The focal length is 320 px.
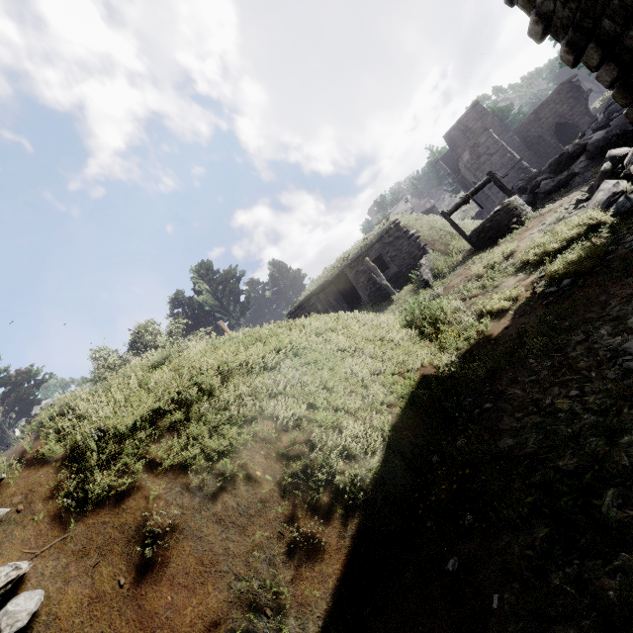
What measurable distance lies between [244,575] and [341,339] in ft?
12.8

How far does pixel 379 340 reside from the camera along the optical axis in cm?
676

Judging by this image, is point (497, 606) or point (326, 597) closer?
point (497, 606)

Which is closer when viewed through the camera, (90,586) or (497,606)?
(497,606)

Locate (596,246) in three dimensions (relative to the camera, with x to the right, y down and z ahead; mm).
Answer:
(4637, -1153, 5234)

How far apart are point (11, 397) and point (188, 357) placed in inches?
1440

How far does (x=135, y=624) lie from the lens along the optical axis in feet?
8.38

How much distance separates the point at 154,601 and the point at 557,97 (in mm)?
41425

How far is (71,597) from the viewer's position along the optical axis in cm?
251

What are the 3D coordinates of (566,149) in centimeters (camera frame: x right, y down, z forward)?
(1489, -994, 1888)

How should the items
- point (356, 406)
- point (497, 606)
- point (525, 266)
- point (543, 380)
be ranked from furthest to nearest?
point (525, 266) → point (356, 406) → point (543, 380) → point (497, 606)

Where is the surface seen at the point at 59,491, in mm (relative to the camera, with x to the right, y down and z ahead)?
(-2393, 1628, 2951)

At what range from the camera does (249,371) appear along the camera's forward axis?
4715 millimetres

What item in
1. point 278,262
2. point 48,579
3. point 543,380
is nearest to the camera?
point 48,579

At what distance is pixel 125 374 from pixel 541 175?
15.8 metres

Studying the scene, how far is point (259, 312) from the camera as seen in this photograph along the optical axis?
5578cm

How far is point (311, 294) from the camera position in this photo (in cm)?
1789

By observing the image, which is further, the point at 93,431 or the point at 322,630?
the point at 93,431

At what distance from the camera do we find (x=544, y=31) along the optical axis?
20.1ft

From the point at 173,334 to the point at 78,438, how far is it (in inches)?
630

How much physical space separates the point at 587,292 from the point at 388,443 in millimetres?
3715

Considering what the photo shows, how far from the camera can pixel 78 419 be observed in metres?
3.39

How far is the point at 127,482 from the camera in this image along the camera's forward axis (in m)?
3.11
